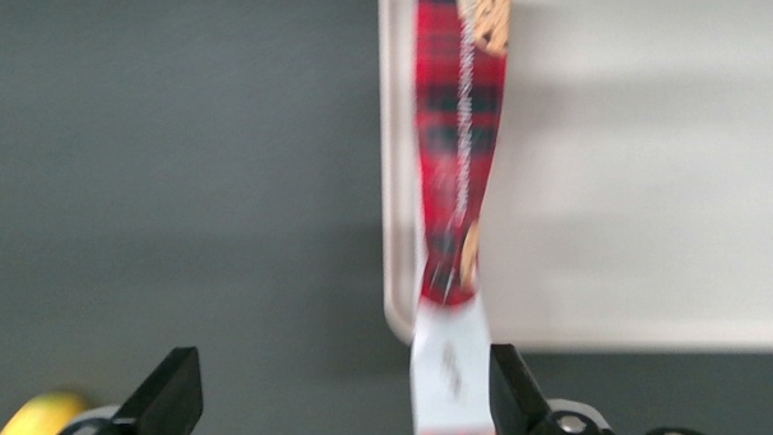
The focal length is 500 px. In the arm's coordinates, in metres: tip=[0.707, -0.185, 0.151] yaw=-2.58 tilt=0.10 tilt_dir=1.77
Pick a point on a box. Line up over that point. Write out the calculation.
Box: pixel (461, 130)
Going straight down, the gripper lands at: (365, 211)
Offset right in the picture ≈ 0.047 m
Offset up in the picture ≈ 0.061 m
Picture right, in the arm's axes = (cos(yaw), sin(yaw)) = (cos(-2.58), sin(-2.58)) = (-0.846, -0.533)
Picture up, in the arm's axes = (-sin(yaw), cos(yaw)) = (0.533, -0.846)
Move = offset right * picture right + offset up * picture up = 0.047 * (-0.846, -0.533) + 0.061 * (0.533, -0.846) = (-0.007, -0.077) m
New position = tip + move = (0.707, -0.185) + (-0.007, -0.077) = (0.700, -0.262) m
Distance to move = sqrt((-0.007)^2 + (-0.077)^2) = 0.077 m
Lined up already (within 0.02 m)? 0.077 >= 0.02, so no
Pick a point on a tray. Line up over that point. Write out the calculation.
Tray: pixel (629, 130)
Going straight down, the gripper lands at: (365, 211)
Offset right in the picture ≈ 0.157 m
Offset up in the picture ≈ 0.050 m
Picture right, in the arm's axes = (cos(yaw), sin(yaw)) = (cos(-2.58), sin(-2.58)) = (-0.846, -0.533)
Picture up, in the arm's axes = (-sin(yaw), cos(yaw)) = (0.533, -0.846)
Move = offset right * picture right + offset up * picture up = 0.157 * (-0.846, -0.533) + 0.050 * (0.533, -0.846) = (-0.106, -0.126) m
New position = tip + move = (0.707, -0.185) + (-0.106, -0.126) = (0.601, -0.311) m
Distance to move = sqrt((-0.106)^2 + (-0.126)^2) = 0.165 m
Lined up already (within 0.02 m)? 0.165 >= 0.02, so no
